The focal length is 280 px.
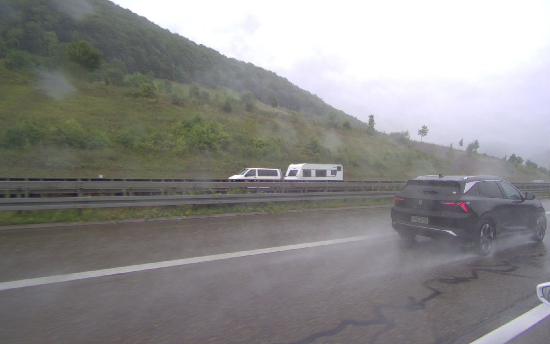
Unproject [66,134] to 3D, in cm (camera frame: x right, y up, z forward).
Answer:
(-2168, 389, 2906)

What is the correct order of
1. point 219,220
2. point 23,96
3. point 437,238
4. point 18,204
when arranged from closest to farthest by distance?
point 437,238 → point 18,204 → point 219,220 → point 23,96

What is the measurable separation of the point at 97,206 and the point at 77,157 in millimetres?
23572

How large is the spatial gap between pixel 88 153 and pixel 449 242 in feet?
105

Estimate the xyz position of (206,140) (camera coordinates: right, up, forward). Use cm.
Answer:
(-925, 429, 3724)

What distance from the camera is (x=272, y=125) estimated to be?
55.4 m

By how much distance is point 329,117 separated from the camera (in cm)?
7673

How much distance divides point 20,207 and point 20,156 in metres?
24.2

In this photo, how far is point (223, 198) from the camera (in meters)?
10.2

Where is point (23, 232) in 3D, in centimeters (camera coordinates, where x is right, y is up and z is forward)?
(-662, -146, 734)

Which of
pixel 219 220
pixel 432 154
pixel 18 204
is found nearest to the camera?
pixel 18 204

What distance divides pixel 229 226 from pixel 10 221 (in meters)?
6.01

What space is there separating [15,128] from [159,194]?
27.4m

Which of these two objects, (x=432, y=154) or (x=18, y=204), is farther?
(x=432, y=154)

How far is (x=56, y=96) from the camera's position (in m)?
39.6

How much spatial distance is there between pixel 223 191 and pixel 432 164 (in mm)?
68040

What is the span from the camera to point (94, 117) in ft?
122

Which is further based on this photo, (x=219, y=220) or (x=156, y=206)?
(x=219, y=220)

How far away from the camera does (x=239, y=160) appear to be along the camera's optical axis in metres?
36.6

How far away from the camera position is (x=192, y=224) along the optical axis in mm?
9633

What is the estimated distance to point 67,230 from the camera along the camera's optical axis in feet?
26.4

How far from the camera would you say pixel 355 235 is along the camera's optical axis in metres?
5.07

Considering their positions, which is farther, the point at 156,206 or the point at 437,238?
the point at 156,206
